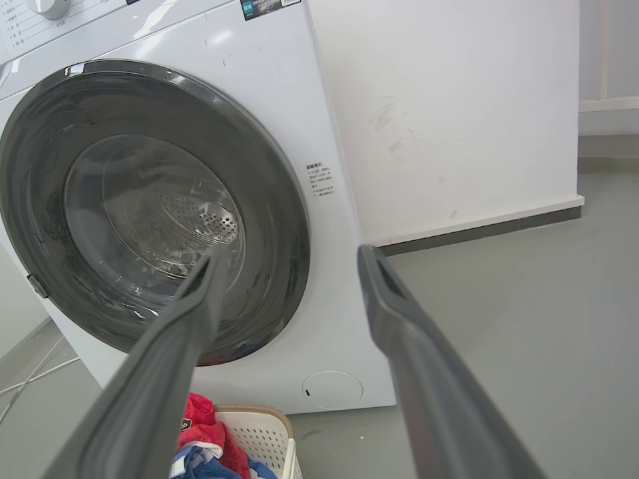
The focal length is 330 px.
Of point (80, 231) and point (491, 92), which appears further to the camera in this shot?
point (491, 92)

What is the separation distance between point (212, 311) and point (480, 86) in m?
1.049

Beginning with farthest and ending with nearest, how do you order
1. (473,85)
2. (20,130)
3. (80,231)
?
(473,85)
(80,231)
(20,130)

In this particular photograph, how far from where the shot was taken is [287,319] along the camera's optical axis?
49.6 cm

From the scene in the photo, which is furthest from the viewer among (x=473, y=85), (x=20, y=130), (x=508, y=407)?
(x=473, y=85)

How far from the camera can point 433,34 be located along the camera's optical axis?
2.859ft

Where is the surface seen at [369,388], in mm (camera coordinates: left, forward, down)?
(-91, 632, 280)

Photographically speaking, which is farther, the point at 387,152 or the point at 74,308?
the point at 387,152

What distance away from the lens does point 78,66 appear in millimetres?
357

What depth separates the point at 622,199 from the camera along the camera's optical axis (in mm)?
1119

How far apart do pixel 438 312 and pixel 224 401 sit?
0.562 m

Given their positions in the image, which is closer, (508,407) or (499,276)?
(508,407)

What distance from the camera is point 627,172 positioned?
1.247 meters

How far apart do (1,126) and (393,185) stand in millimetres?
937

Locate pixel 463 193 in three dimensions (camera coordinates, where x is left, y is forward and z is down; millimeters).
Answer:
(-440, 1064, -141)

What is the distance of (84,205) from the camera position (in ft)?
1.659

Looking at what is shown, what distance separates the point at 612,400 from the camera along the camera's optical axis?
0.594 meters

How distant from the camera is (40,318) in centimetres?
121.2

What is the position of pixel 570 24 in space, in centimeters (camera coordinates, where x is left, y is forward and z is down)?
(-62.6, 85.0, -53.8)

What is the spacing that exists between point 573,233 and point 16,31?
134.1 centimetres

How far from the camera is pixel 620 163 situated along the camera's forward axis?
1.259 m

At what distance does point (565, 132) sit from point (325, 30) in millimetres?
723

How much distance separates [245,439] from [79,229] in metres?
0.474
